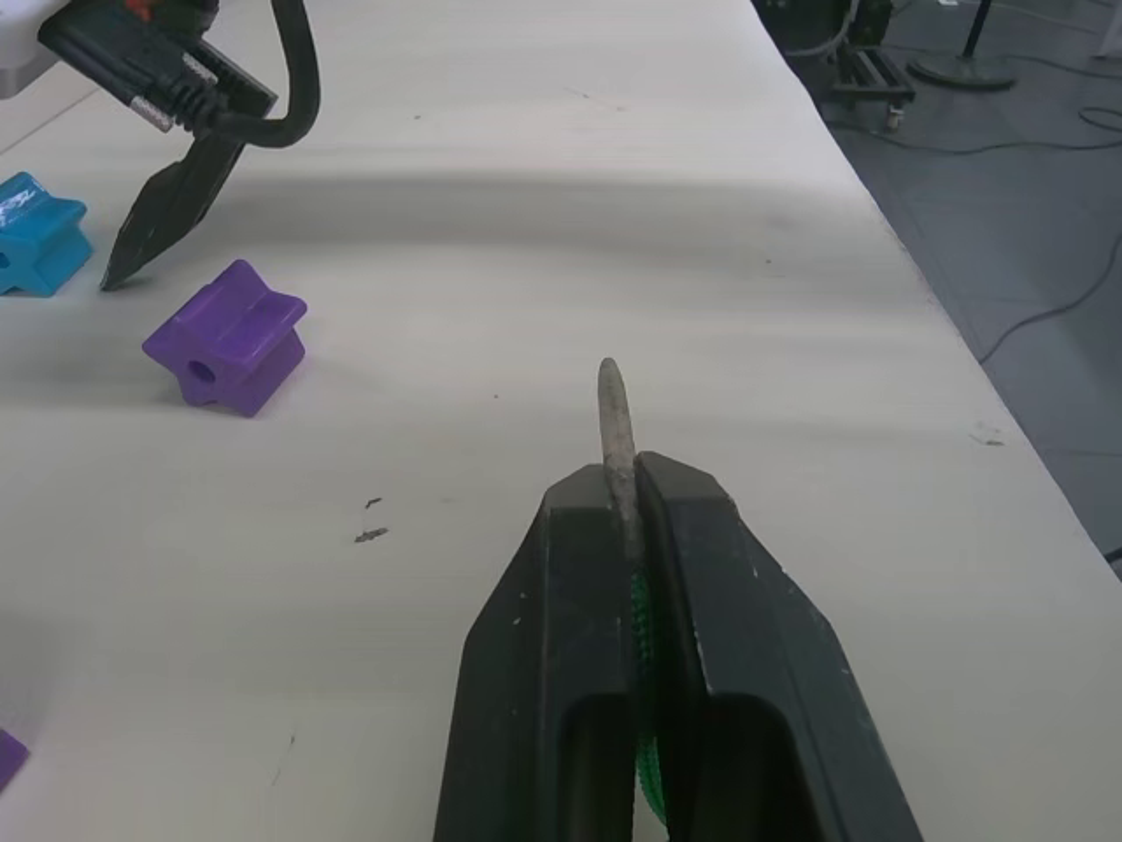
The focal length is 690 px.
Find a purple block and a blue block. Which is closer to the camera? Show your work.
Purple block: at (232, 346), depth ≈ 18.1 cm
Blue block: at (44, 246), depth ≈ 22.6 cm
Compare the depths: 18.1 < 22.6
Closer: purple block
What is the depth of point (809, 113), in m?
0.348
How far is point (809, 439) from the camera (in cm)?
18.0
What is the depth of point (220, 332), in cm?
18.1
